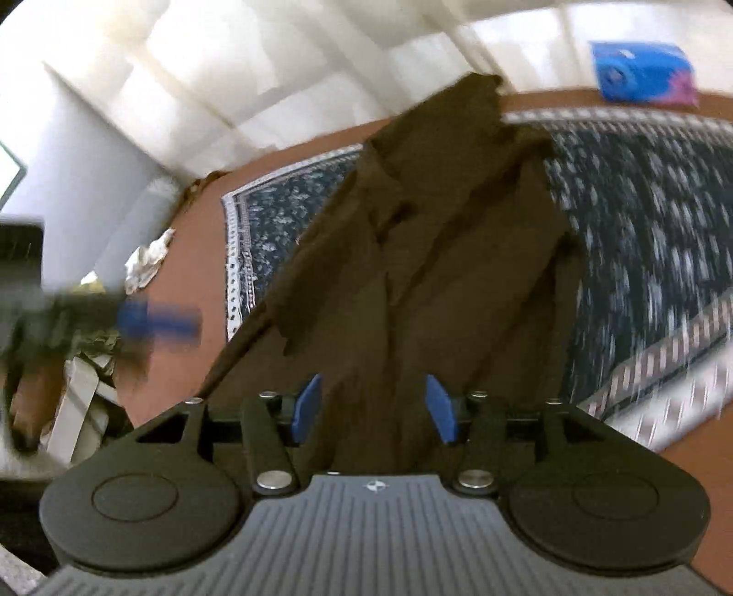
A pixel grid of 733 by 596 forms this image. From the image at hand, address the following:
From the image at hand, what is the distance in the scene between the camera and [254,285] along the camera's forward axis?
396 mm

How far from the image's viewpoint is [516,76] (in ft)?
1.154

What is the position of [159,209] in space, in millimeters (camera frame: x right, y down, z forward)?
(-736, -342, 978)

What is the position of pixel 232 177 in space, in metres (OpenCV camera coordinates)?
(-0.373, -0.346, 0.803)

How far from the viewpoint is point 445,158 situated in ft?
1.074

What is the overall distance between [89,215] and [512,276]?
1.236 metres

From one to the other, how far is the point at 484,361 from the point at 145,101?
1.025 meters

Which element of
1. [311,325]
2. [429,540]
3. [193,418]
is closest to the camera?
[429,540]

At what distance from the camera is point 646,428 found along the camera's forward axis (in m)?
0.129

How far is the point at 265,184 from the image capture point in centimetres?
59.3

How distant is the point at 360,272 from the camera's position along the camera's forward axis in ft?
0.976

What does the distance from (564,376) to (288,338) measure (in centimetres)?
22.4

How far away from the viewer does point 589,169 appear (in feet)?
0.753

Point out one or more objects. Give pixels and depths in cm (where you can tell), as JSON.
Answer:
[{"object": "blue box", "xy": [641, 71]}, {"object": "reddish floor", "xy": [192, 284], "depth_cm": 52.5}, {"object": "dark patterned rug", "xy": [641, 220], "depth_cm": 18.3}, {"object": "garment", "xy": [435, 256], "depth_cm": 26.8}]

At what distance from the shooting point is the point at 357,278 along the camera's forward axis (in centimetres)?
29.5

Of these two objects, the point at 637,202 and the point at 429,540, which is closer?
the point at 429,540

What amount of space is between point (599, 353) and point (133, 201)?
1.287m

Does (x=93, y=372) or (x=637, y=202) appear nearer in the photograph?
(x=637, y=202)
